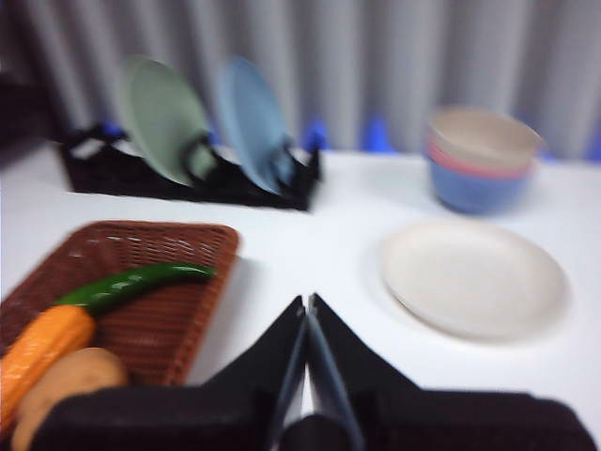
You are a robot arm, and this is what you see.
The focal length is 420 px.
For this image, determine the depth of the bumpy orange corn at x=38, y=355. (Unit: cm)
Roughly 33 centimeters.

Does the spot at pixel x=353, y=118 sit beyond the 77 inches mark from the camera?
No

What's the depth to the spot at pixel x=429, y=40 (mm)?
About 697 millimeters.

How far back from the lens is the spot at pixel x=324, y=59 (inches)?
29 inches, roughly.

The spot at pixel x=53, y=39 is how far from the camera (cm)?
Roughly 80 centimeters from the viewpoint.

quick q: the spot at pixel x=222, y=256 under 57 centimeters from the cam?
Yes

